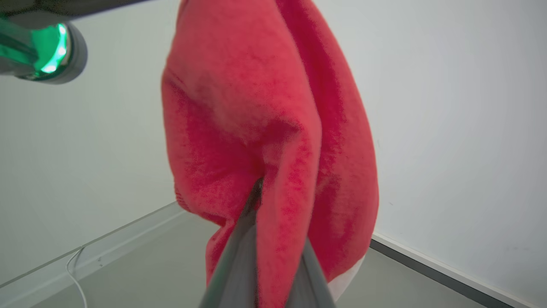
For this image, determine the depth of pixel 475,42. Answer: Approximately 39.6 centimetres.
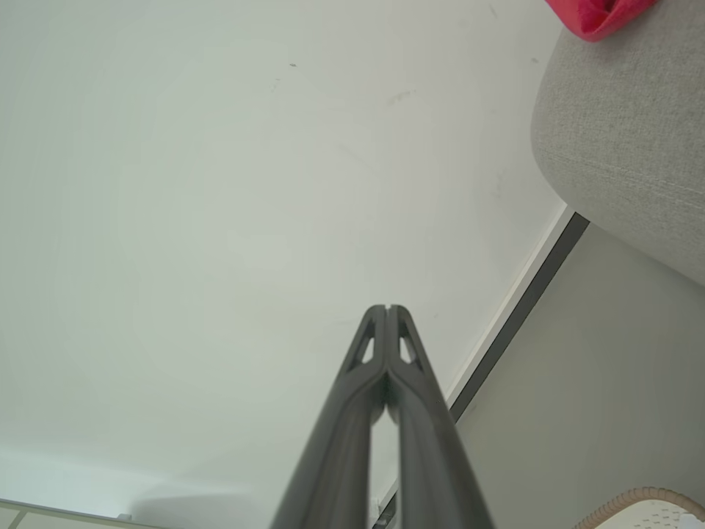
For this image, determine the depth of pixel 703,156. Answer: Approximately 17.0 centimetres.
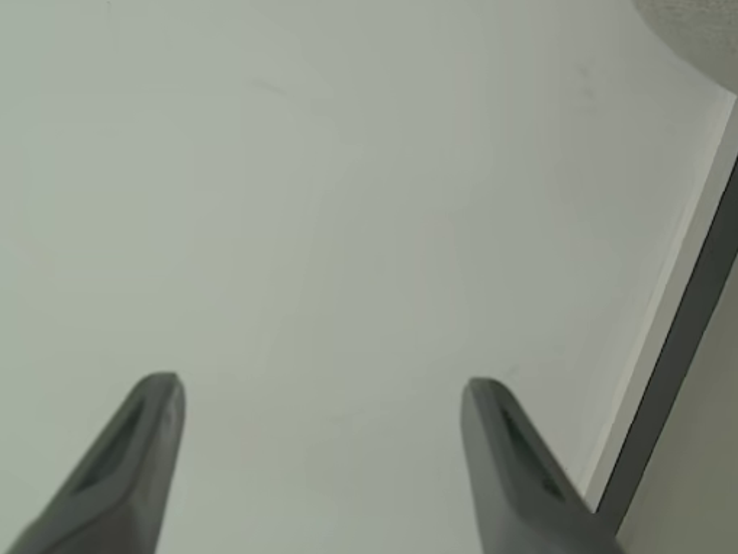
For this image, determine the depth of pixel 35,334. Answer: Approximately 66.2 centimetres.
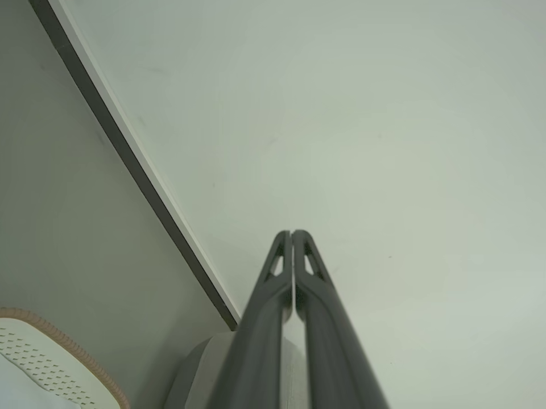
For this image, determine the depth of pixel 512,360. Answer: Approximately 93.0 centimetres.
